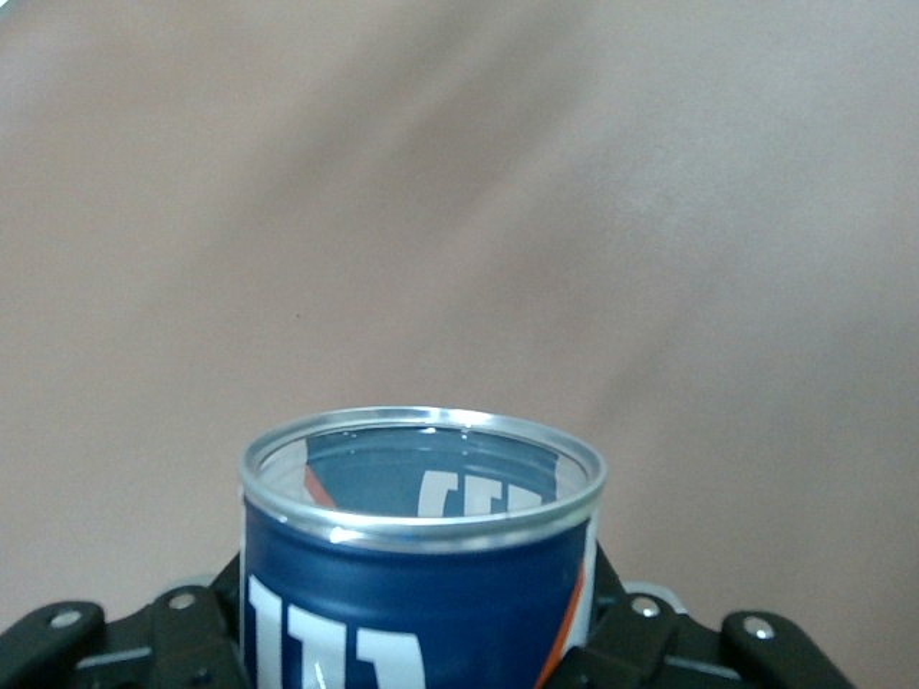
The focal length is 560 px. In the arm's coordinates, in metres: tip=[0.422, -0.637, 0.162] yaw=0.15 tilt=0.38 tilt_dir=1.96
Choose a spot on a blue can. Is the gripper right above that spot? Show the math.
Blue can: at (418, 574)
Spot straight below the gripper: (429, 560)
Error right in the picture ≈ 0.011 m
Error up in the picture ≈ 0.004 m
Picture right, in the arm's axes = (cos(yaw), sin(yaw)) = (cos(0.15), sin(0.15)) = (0.989, 0.149)
Picture up, in the arm's axes = (-sin(yaw), cos(yaw)) = (-0.149, 0.989)
Move = error right * picture right + error up * picture up = 0.011 * (0.989, 0.149) + 0.004 * (-0.149, 0.989) = (0.010, 0.006) m
Target = tip + move = (0.422, -0.637) + (0.010, 0.006) = (0.432, -0.631) m
Distance to move = sqrt(0.010^2 + 0.006^2) = 0.012 m
Lined up (within 0.02 m)? 0.012 < 0.02, so yes
